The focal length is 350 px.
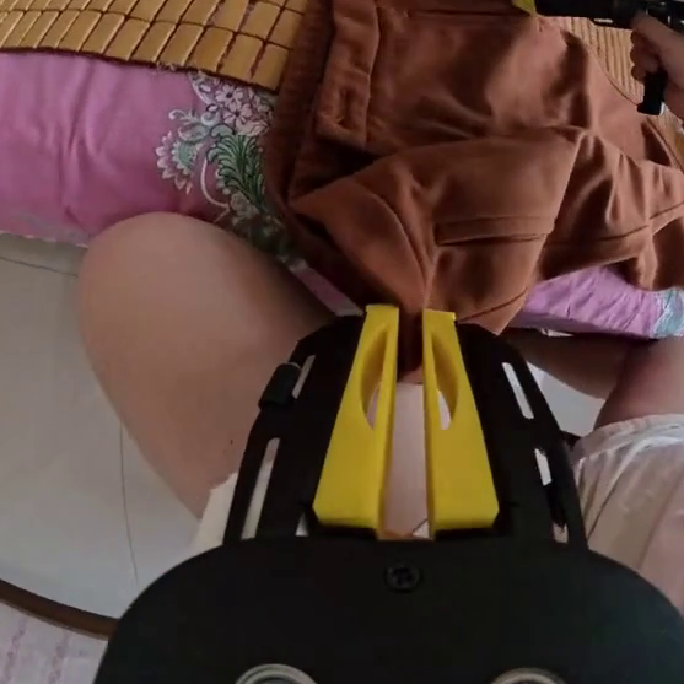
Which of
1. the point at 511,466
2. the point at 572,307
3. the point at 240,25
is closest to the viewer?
the point at 511,466

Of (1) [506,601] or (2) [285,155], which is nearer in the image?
(1) [506,601]

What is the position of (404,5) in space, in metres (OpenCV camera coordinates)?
(0.038, -0.291, 0.207)

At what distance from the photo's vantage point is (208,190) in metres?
0.22

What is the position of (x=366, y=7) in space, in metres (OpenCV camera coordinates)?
(0.004, -0.273, 0.201)

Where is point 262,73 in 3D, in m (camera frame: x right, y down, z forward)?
(-0.069, -0.192, 0.205)

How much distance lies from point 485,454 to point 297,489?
41mm

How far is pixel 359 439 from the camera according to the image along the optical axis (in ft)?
0.26

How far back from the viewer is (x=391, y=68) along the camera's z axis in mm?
218

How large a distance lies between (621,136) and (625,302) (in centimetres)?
24.2

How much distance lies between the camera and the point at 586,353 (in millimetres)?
591

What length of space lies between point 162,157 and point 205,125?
37 mm

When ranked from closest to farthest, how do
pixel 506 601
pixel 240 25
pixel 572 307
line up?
pixel 506 601 < pixel 240 25 < pixel 572 307

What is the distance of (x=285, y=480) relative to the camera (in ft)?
0.24

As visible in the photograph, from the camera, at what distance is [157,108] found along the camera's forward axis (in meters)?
0.19

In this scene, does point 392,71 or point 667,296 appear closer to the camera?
point 392,71

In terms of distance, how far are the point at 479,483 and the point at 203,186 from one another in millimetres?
242

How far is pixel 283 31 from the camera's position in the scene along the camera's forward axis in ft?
0.66

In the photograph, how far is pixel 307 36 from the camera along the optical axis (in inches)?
8.13

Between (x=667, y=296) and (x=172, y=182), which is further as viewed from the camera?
(x=667, y=296)

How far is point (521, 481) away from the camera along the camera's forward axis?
6.3 centimetres

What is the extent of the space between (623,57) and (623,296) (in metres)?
0.47

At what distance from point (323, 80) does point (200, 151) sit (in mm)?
103
